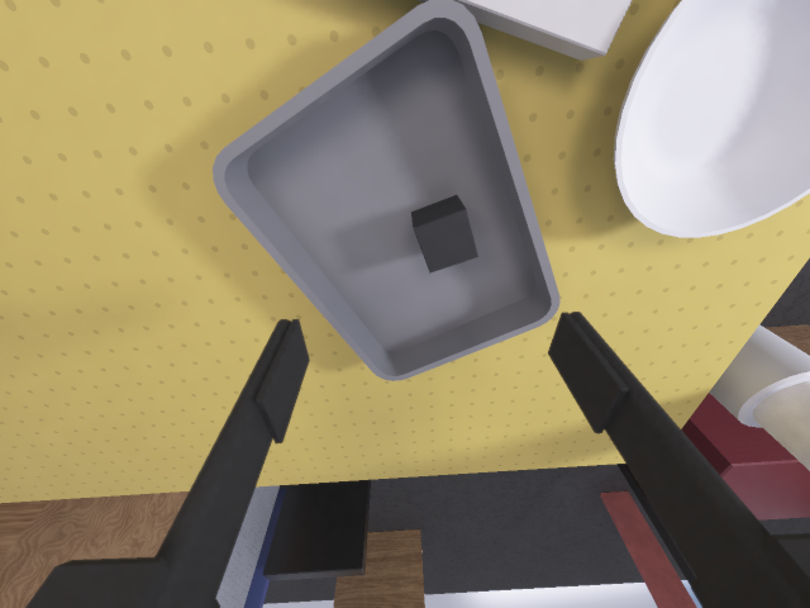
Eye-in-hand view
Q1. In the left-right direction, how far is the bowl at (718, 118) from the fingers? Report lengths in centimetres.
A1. right 18.0

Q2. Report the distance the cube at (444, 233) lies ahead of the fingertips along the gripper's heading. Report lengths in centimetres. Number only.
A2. 9.2

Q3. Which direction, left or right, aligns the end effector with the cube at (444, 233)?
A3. right

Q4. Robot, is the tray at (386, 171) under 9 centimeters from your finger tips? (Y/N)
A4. N.

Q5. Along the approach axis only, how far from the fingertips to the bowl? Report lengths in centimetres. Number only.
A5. 12.4

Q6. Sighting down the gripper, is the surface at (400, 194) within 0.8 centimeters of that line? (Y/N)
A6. N.

